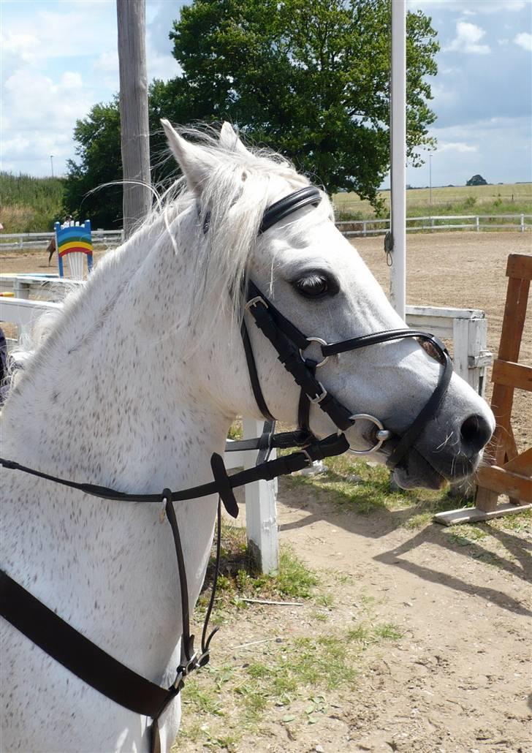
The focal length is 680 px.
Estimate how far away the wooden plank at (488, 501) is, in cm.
550.4
